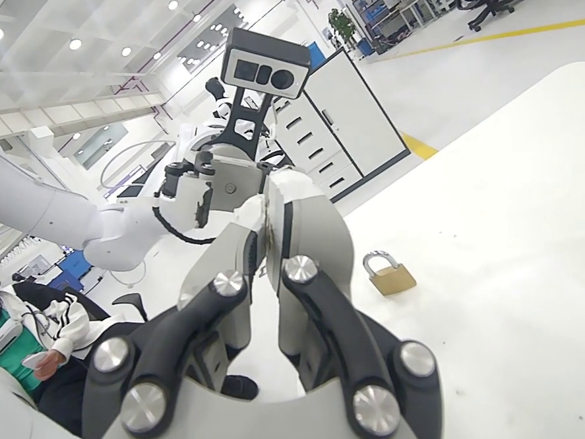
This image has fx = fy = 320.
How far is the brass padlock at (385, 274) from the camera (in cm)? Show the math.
Physical span ≈ 4.0 cm
Endpoints: (374, 284), (399, 263)
Span in the image = √((399 − 374)² + (284 − 263)²) = 33 px
Depth = focal length × physical span / span in the image = 320 × 4.0 / 33 = 38.8 cm
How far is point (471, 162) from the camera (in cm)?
47.6
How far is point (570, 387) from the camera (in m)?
0.193
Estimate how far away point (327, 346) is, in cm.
7.4
